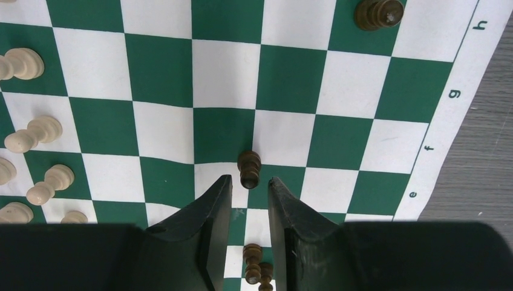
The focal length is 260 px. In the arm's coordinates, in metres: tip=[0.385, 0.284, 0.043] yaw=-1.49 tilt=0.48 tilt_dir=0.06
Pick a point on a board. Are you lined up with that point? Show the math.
Board: at (182, 83)
Going straight down, the gripper lands at: (248, 179)
Gap right in the picture ≈ -0.037 m
Gap up in the picture ≈ 0.051 m
Picture right, in the arm's axes = (cos(yaw), sin(yaw)) = (cos(-1.49), sin(-1.49)) = (0.081, -0.997)
Picture up, in the arm's axes = (-sin(yaw), cos(yaw)) = (0.997, 0.081)
Move = gap right × picture right + gap up × picture up = -0.037 × (0.081, -0.997) + 0.051 × (0.997, 0.081) = (0.048, 0.041) m
New position = tip + move = (0.385, 0.284) + (0.048, 0.041) = (0.433, 0.325) m
Length of the move = √(0.048² + 0.041²) = 0.063 m
Lined up (within 0.02 m)? 0.063 ≥ 0.02, so no
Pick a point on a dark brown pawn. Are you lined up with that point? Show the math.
Dark brown pawn: at (378, 13)
Going straight down, the gripper lands at: (248, 179)
Gap right in the picture ≈ 0.059 m
Gap up in the picture ≈ 0.086 m
Picture right, in the arm's axes = (cos(yaw), sin(yaw)) = (cos(-1.49), sin(-1.49)) = (0.081, -0.997)
Picture up, in the arm's axes = (-sin(yaw), cos(yaw)) = (0.997, 0.081)
Move = gap right × picture right + gap up × picture up = 0.059 × (0.081, -0.997) + 0.086 × (0.997, 0.081) = (0.091, -0.052) m
New position = tip + move = (0.385, 0.284) + (0.091, -0.052) = (0.476, 0.232) m
Length of the move = √(0.091² + (-0.052)²) = 0.105 m
Lined up (within 0.02 m)? 0.105 ≥ 0.02, so no
